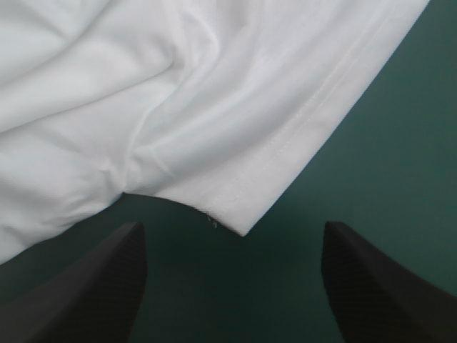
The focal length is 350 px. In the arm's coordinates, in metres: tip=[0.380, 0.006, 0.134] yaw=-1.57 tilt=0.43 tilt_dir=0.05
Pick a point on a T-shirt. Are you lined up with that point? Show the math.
T-shirt: at (198, 103)
Spot straight below the gripper: (232, 226)
Error right in the image ≈ -0.017 m
Error up in the image ≈ 0.061 m
Image right, in the arm's axes = (cos(yaw), sin(yaw)) = (cos(-1.57), sin(-1.57)) = (0.001, -1.000)
Image up, in the arm's axes = (-sin(yaw), cos(yaw)) = (1.000, 0.001)
Move = error right × image right + error up × image up = -0.017 × (0.001, -1.000) + 0.061 × (1.000, 0.001) = (0.061, 0.017) m
New position = tip + move = (0.380, 0.006) + (0.061, 0.017) = (0.441, 0.023) m
Distance to move = √(0.061² + 0.017²) = 0.063 m
Lined up (within 0.02 m)? 0.063 ≥ 0.02, so no
